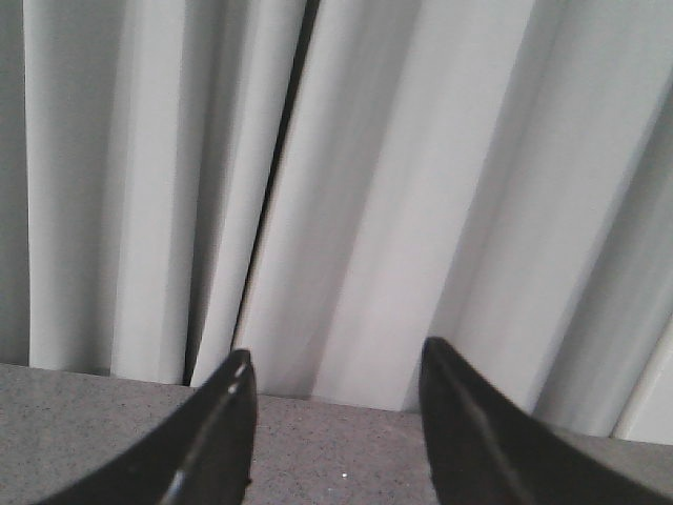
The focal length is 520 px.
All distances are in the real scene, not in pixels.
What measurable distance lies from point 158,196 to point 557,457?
536 millimetres

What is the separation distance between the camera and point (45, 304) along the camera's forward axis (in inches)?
23.92

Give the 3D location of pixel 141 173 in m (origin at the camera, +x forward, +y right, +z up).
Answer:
(0.552, -0.204, 0.071)

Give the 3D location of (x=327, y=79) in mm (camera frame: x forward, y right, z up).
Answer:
(518, -6, 160)

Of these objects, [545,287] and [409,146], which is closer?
[409,146]

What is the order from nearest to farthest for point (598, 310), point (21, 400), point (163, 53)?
point (163, 53)
point (21, 400)
point (598, 310)

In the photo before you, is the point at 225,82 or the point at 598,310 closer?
the point at 225,82

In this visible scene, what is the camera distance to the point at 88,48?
1.724 ft

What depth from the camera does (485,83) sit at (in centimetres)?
53.2

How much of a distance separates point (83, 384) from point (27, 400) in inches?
2.33

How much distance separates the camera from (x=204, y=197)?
586mm

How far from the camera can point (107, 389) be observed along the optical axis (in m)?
0.627

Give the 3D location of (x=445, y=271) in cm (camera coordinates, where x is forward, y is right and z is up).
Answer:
(60.4, 13.1, -3.7)

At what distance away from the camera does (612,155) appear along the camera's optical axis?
0.568m

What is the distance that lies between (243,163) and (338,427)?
34.1 cm

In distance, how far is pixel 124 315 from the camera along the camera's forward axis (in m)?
0.628

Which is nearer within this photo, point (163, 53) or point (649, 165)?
point (163, 53)

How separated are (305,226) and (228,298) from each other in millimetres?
125

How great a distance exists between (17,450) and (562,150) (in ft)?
2.167

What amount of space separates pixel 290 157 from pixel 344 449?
34.4cm

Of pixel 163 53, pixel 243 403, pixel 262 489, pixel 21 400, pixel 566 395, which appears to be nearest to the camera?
pixel 243 403

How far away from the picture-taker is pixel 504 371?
68.9 cm

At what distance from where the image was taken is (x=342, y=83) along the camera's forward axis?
1.727 ft
